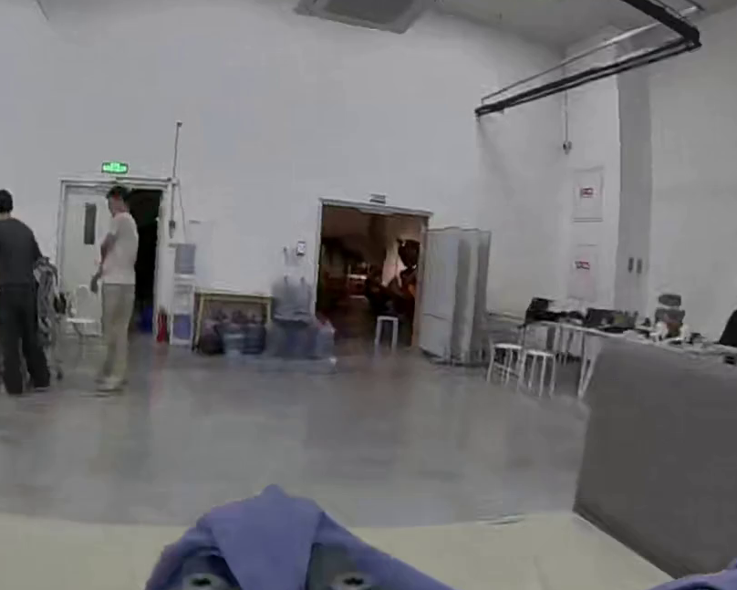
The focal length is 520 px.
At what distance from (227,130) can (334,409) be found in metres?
4.226

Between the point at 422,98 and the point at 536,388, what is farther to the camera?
the point at 422,98

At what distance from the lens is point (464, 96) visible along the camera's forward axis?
7678 mm

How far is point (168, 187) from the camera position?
20.804 ft

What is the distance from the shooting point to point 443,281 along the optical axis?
7.009 meters

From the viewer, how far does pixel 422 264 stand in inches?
296.67

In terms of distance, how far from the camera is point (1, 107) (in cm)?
547.1

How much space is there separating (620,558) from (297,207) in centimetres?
631.9

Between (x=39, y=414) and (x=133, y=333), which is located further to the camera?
(x=133, y=333)

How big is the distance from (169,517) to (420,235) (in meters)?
6.322

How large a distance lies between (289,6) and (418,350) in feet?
17.656

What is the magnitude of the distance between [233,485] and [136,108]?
5551 millimetres

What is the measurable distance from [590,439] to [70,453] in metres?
2.652

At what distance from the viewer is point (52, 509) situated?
1.888 metres

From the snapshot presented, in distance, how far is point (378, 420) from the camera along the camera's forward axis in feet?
13.296

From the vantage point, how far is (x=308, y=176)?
697.6 centimetres

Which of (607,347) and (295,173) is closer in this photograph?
(607,347)

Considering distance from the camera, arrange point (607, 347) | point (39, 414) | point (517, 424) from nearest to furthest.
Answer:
point (607, 347) < point (39, 414) < point (517, 424)

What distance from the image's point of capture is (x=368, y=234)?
781.8 cm

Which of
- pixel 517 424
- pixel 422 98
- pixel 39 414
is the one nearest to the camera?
pixel 39 414

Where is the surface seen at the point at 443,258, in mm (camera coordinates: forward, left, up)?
(7045, -1028, 496)

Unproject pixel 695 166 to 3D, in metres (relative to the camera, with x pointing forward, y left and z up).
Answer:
(6.603, -4.818, 1.874)

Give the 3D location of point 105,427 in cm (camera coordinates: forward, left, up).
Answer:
(307.5, 173.8, -88.7)
